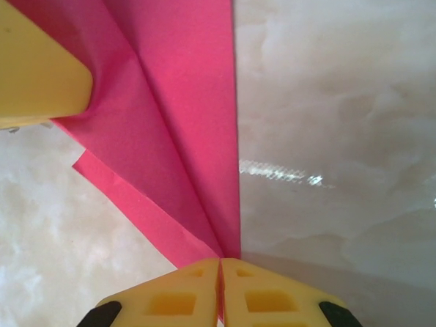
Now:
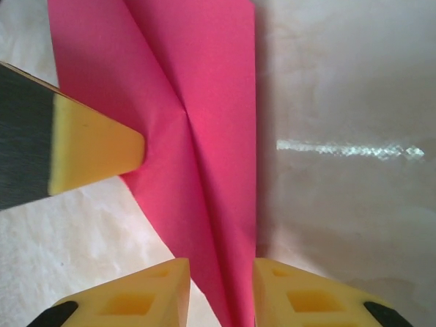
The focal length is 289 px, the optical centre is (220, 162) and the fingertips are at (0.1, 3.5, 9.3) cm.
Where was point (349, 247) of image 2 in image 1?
[285, 206]
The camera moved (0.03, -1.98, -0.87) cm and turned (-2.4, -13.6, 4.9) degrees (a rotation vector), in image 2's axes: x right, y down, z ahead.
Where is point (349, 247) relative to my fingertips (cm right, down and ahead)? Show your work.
In image 1: (285, 206)
Lens distortion: small
Without the rotation = (285, 206) rotated by (2.4, 13.6, -4.9) degrees = (365, 188)
Parallax in y = 188 - 247 = -59 px
Pixels from centre = 188 - 162 = 26 px
Depth = (focal length × move down - pixels from centre × move ahead) / parallax = (289 × (-1.98) - 26 × (-0.87)) / (-59) = (-572.22 - (-22.62)) / (-59) = -549.6 / (-59) = 9.3 cm
Right of the camera = (x - centre x) × depth / focal length = (349 - 220) × 9.3 / 289 = 4.2 cm
Down from the camera = (y - centre y) × depth / focal length = (247 - 162) × 9.3 / 289 = 2.7 cm
Offset = (right, down, depth) - fingertips = (4.2, 2.7, 9.3) - (0.1, 3.5, 9.3) = (4.1, -0.8, 0.0) cm
Is that point where the fingertips would close? maybe
